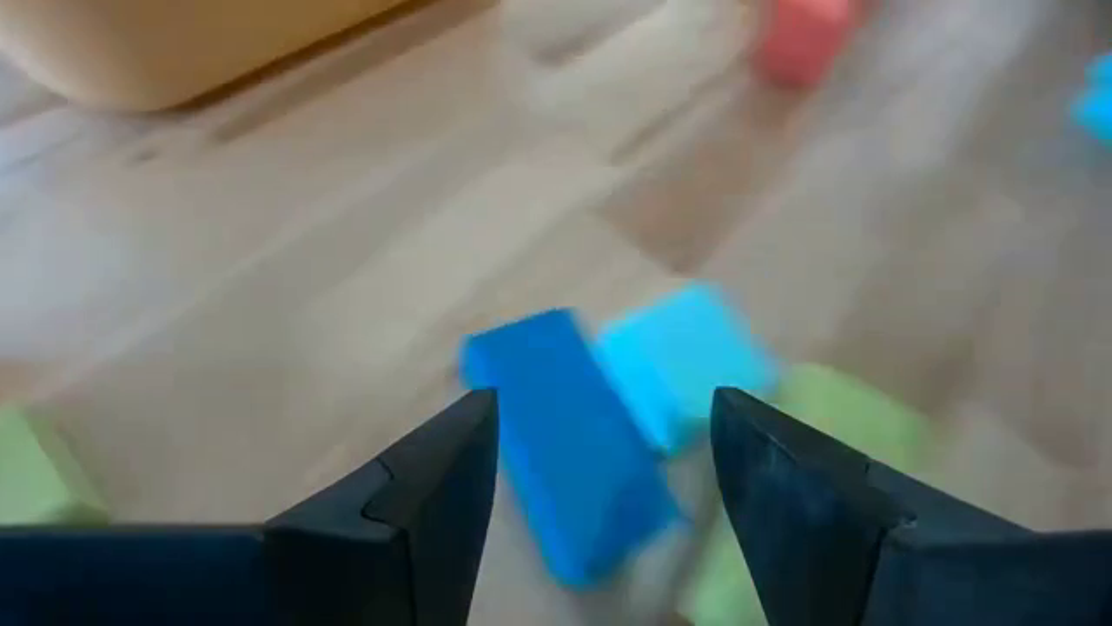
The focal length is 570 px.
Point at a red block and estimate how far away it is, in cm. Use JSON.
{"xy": [789, 63], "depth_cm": 23.3}
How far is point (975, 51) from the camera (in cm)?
28.0
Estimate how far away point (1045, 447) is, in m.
0.168
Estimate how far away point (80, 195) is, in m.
0.161
